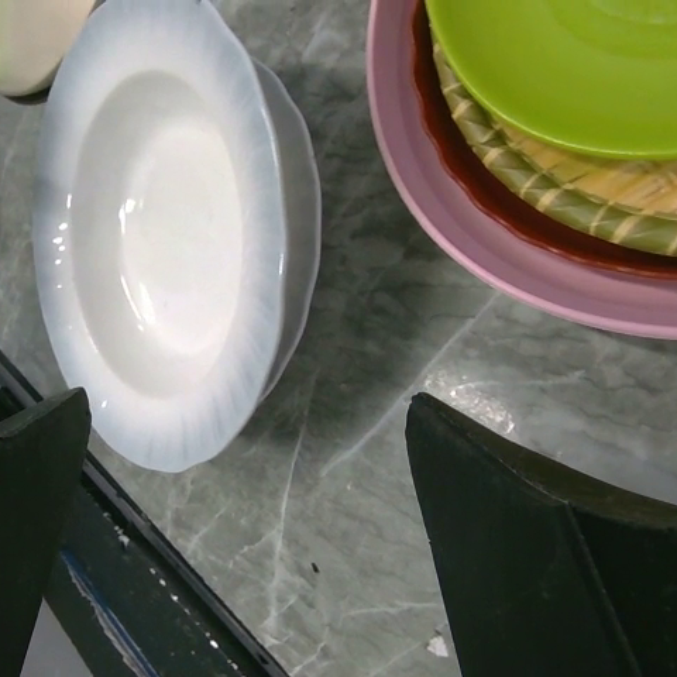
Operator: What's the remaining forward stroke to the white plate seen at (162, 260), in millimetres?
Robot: 134
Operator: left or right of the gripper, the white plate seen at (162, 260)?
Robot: left
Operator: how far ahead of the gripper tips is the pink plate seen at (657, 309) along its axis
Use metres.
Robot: 0.016
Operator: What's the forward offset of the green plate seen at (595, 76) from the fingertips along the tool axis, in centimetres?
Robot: 6.9
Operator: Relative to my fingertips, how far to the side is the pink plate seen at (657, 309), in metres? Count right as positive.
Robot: 0.107
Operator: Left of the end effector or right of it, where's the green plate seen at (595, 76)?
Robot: right
